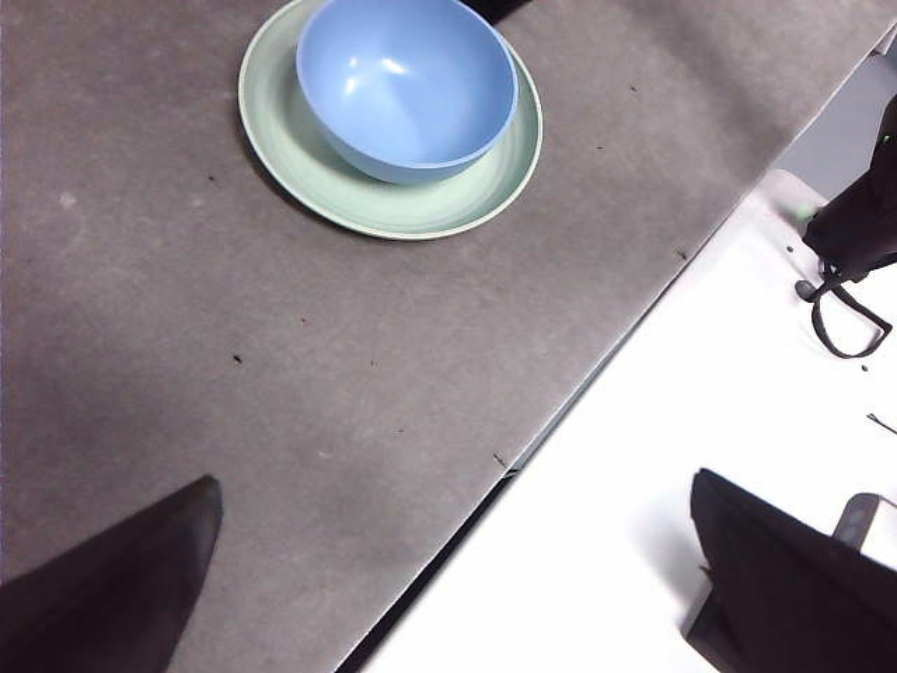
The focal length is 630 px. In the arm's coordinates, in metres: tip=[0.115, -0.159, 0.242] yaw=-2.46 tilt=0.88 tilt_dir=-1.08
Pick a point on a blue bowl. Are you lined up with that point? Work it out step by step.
Blue bowl: pixel (409, 80)
Spot straight below the gripper: (362, 609)
Error right in the picture: about 0.008 m
Error up in the picture: about 0.348 m
Picture right, in the arm's axes = (cos(yaw), sin(yaw)) = (cos(-2.46), sin(-2.46)) = (-0.777, -0.630)
Picture up, in the arm's axes = (-sin(yaw), cos(yaw)) = (0.630, -0.777)
Move = error right * picture right + error up * picture up = 0.008 * (-0.777, -0.630) + 0.348 * (0.630, -0.777) = (0.213, -0.275) m
New position = tip + move = (0.115, -0.159) + (0.213, -0.275) = (0.328, -0.434) m
Distance to move = sqrt(0.213^2 + (-0.275)^2) = 0.348 m
Lined up (within 0.02 m)? 0.348 >= 0.02, so no
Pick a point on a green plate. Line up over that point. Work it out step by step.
Green plate: pixel (372, 206)
Spot straight below the gripper: (362, 609)
Error right in the picture: about -0.012 m
Error up in the picture: about 0.236 m
Picture right, in the arm's axes = (cos(yaw), sin(yaw)) = (cos(-2.46), sin(-2.46)) = (-0.777, -0.630)
Picture up, in the arm's axes = (-sin(yaw), cos(yaw)) = (0.630, -0.777)
Move = error right * picture right + error up * picture up = -0.012 * (-0.777, -0.630) + 0.236 * (0.630, -0.777) = (0.158, -0.176) m
New position = tip + move = (0.115, -0.159) + (0.158, -0.176) = (0.273, -0.335) m
Distance to move = sqrt(0.158^2 + (-0.176)^2) = 0.237 m
Lined up already (within 0.02 m)? 0.237 >= 0.02, so no
